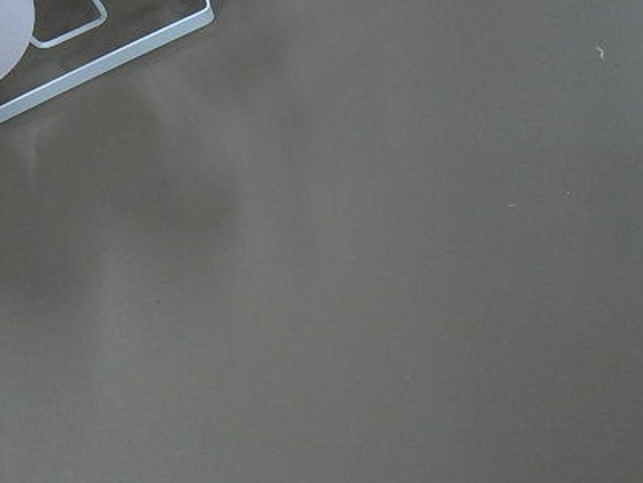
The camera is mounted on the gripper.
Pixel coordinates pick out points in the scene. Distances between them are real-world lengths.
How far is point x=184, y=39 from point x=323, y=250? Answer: roughly 15.4 cm
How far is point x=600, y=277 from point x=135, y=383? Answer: roughly 25.7 cm
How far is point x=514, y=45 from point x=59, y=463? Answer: roughly 34.3 cm
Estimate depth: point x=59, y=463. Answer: roughly 39.3 cm
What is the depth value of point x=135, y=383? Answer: roughly 40.0 cm
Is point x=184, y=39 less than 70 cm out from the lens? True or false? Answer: true
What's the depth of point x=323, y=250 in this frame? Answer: roughly 41.1 cm
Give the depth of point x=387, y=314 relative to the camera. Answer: roughly 40.2 cm
